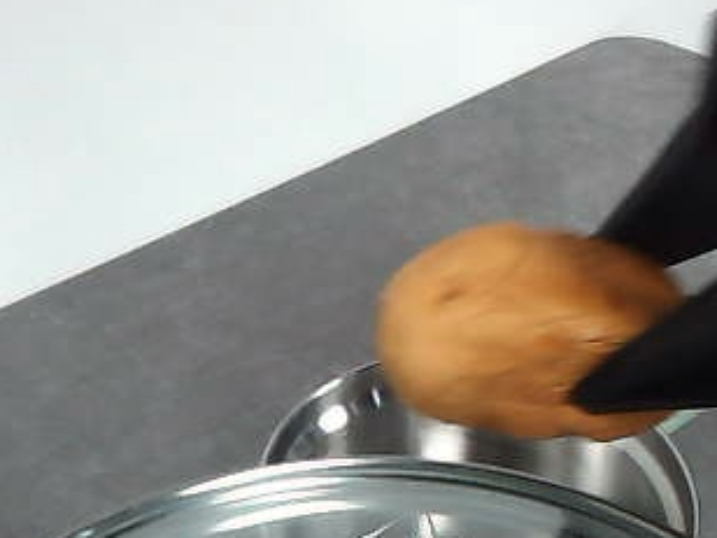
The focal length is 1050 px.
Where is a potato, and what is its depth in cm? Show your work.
Pixel: (508, 310)
Edges: (381, 310), (623, 344)
Size in pixels = sqrt((623 - 381)**2 + (344 - 310)**2) = 244 px
Actual size ~ 6.6 cm
Distance from the camera = focal length * actual size / size in pixels = 1050 * 6.6 / 244 = 28.4 cm
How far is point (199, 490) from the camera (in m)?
0.185
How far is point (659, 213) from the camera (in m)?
0.300
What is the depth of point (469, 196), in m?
0.792
